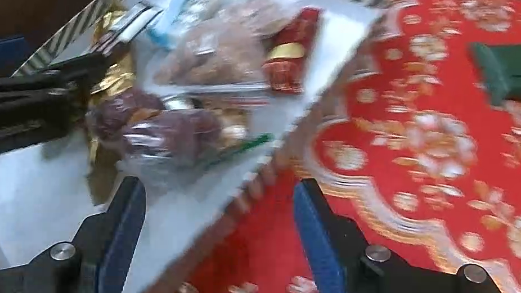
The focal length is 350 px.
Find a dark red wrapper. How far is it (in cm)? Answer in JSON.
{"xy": [292, 44], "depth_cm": 24.1}
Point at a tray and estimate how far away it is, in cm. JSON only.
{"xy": [20, 202], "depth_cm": 23.4}
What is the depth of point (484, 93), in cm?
19.2
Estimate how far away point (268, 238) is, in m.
0.18
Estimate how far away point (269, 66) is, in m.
0.23
